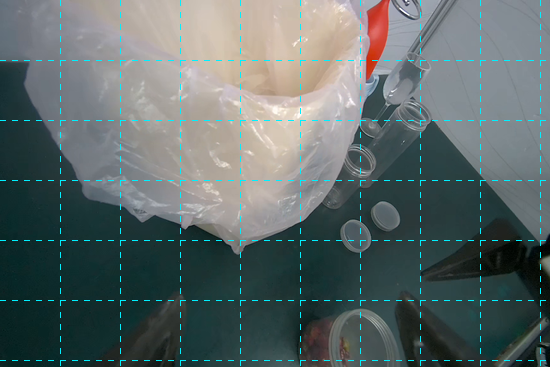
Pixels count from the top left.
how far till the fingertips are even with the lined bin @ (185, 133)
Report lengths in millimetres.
47mm from the fingertips.
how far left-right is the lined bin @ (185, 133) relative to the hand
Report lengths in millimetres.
Estimate: 53mm to the left.
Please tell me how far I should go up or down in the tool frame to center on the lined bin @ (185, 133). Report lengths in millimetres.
61mm up in the tool frame.
